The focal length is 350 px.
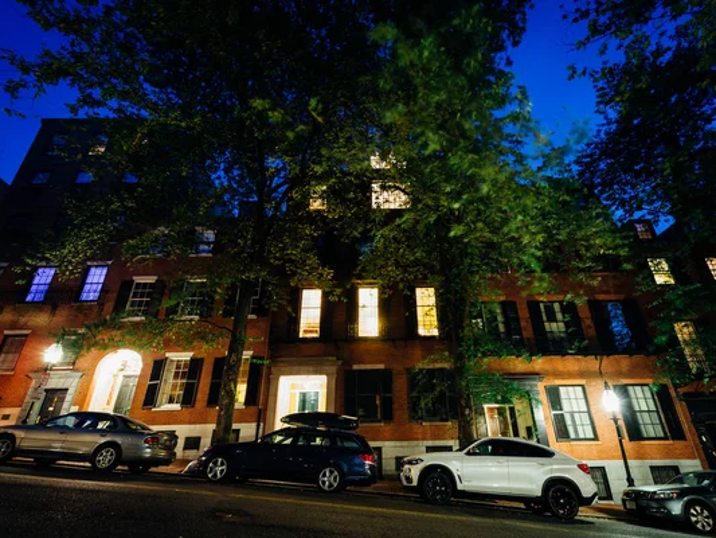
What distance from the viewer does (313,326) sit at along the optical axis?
1620 cm

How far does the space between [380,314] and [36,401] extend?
15.8 metres

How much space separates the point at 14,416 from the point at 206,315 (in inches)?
361

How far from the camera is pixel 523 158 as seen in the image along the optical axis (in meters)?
6.64

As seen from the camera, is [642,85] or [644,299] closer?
[642,85]

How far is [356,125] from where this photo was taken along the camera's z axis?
1210 cm

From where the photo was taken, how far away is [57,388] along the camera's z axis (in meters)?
16.4

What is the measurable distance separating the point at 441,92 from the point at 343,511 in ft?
23.9

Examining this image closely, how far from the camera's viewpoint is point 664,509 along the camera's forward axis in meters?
8.42

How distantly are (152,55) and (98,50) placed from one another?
142 centimetres

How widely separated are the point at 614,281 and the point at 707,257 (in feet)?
15.4

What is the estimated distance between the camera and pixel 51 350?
14.1 m

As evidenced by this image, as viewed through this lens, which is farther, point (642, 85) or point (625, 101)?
point (625, 101)

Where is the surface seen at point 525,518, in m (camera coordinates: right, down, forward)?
(3.44, 5.08, 6.92)

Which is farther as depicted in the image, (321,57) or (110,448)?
(321,57)

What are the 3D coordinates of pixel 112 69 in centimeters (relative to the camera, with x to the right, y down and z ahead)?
(-687, -561, 1018)

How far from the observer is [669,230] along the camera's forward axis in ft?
59.6

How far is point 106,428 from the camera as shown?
9573 millimetres

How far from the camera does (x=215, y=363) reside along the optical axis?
16.0 meters

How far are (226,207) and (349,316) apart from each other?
696 centimetres

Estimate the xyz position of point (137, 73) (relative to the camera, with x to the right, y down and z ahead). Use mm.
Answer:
(-6318, -5641, 10409)

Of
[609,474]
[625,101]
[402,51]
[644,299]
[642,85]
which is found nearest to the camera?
[402,51]

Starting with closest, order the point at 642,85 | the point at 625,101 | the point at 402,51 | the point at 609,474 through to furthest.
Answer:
the point at 402,51 → the point at 642,85 → the point at 625,101 → the point at 609,474
